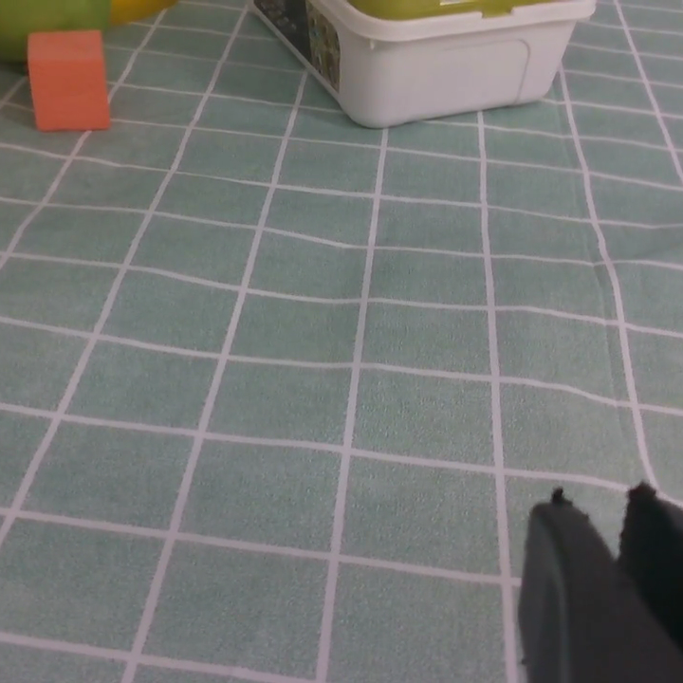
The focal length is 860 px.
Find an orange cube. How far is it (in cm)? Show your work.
Pixel: (65, 58)
Endpoints: (30, 83), (105, 79)
Size in pixels = √((105 - 30)² + (83 - 79)²) = 75 px
Actual size ≈ 3.5 cm
Depth = focal length · actual size / size in pixels = 860 · 3.5 / 75 = 40.1 cm
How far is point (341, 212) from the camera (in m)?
0.381
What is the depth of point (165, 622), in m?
0.231
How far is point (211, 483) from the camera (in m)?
0.266
